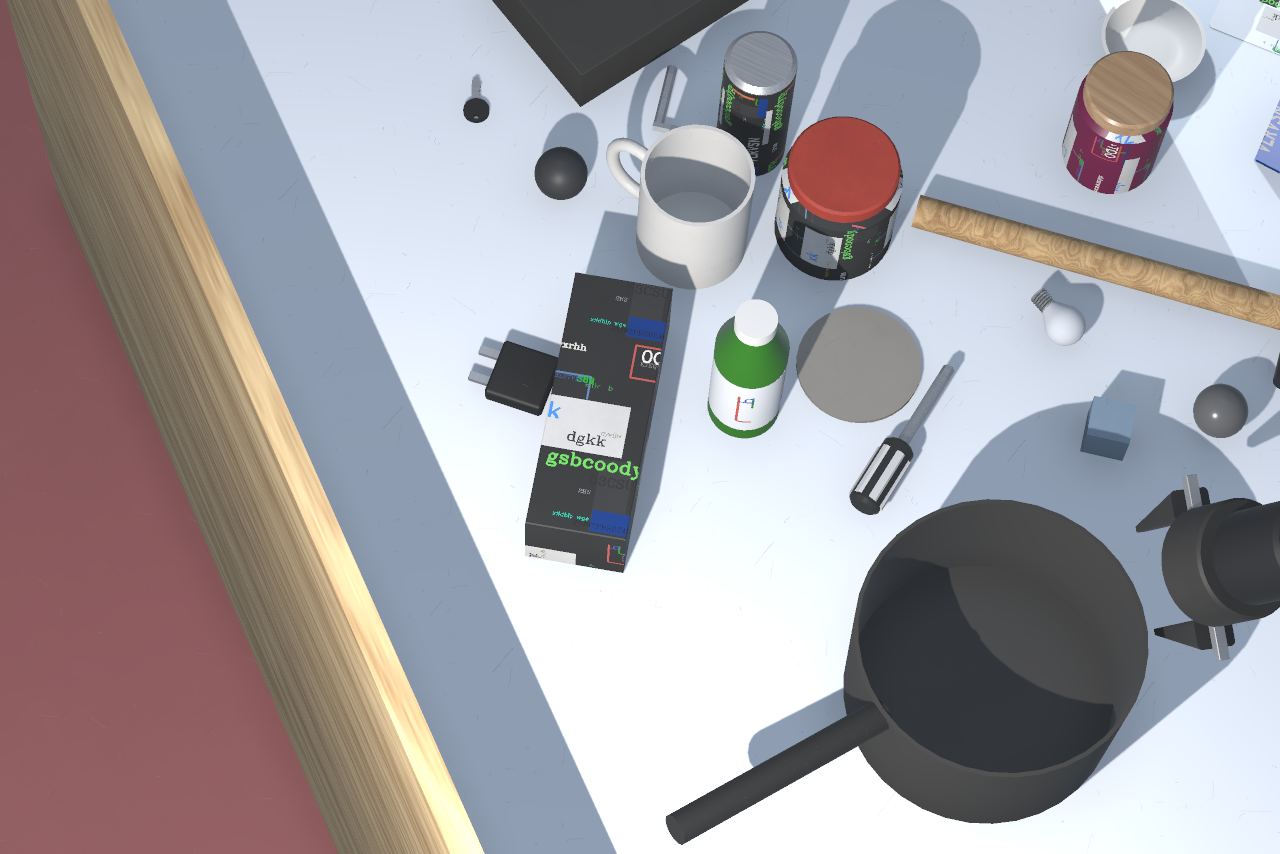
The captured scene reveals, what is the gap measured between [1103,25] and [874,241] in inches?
10.99

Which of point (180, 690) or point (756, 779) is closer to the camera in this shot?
point (756, 779)

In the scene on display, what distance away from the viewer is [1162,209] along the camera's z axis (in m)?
2.550

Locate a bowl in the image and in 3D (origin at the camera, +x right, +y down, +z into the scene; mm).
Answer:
(1157, 33), at (399, -303, 2607)

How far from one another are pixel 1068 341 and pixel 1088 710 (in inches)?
11.05

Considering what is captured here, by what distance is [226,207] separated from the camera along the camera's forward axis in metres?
2.524

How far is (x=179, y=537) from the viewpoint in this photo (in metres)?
3.281

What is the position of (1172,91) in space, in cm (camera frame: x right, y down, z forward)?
(38.9, -24.5, 247.2)

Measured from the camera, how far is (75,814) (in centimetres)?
316.6

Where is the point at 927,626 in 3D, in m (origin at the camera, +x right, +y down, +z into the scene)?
(0.205, 0.142, 2.405)

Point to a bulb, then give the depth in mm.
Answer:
[1059,319], 2478 mm

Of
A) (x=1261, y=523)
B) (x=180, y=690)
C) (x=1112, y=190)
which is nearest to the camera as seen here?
(x=1261, y=523)

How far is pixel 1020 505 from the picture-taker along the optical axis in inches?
91.50

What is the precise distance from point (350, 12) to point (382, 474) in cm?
38.6

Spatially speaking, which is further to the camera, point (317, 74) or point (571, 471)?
point (317, 74)

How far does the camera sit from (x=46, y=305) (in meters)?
3.376

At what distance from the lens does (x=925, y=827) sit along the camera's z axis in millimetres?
2349

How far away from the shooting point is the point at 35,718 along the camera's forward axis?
320.3 centimetres

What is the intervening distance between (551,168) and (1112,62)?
0.420m
